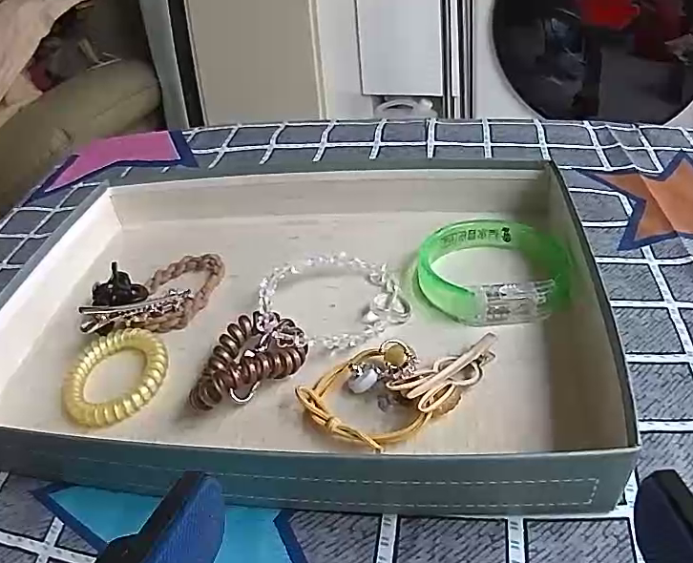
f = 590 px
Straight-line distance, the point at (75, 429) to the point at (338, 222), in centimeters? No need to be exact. Somewhere around 19 cm.
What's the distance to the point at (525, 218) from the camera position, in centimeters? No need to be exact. I'd estimate 33 cm.
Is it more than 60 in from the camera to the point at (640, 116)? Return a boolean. False
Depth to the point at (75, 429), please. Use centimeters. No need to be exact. The point at (75, 429) sits about 23 cm away.
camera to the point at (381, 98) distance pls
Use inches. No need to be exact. Its depth is about 54 in.
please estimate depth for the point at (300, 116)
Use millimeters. Roughly 1118 mm.
